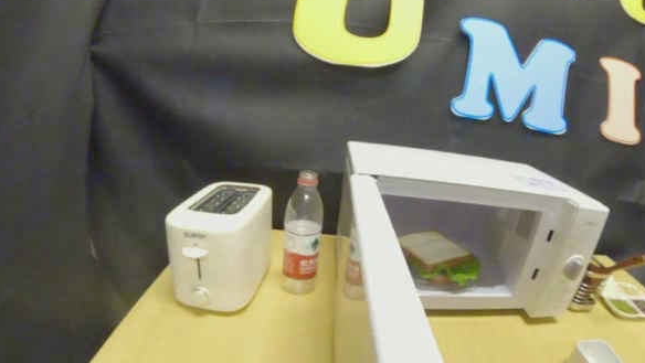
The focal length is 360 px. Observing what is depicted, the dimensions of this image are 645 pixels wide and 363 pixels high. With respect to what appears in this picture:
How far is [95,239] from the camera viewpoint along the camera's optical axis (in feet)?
2.754

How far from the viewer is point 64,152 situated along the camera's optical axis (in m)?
0.691

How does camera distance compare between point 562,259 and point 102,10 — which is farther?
point 102,10

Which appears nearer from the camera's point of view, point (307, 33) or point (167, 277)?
point (167, 277)

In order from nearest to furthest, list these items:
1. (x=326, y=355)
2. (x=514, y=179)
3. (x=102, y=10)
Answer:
(x=326, y=355) → (x=514, y=179) → (x=102, y=10)

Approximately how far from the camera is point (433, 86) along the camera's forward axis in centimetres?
79.7

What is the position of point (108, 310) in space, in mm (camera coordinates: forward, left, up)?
(859, 659, -410)

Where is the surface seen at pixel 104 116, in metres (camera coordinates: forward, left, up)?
(0.790, 0.571, 0.213)

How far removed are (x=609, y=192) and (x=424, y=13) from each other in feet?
2.609

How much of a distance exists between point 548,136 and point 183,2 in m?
1.026

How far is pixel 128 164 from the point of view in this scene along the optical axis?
0.830m

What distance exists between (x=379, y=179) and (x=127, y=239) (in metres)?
0.772

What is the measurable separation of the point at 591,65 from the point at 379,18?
633 millimetres

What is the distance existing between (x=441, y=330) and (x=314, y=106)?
0.593 metres

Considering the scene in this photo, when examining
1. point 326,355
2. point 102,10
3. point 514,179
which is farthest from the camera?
point 102,10

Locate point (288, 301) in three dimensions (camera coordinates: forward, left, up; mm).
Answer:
(579, 62, -236)

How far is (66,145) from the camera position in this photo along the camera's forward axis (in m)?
0.695

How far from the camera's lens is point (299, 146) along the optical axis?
811 millimetres

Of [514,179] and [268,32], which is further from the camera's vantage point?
[268,32]

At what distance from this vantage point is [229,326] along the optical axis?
0.494 metres

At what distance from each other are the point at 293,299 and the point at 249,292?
0.283 ft

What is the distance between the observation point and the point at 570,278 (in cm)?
50.0

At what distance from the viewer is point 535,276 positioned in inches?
21.26
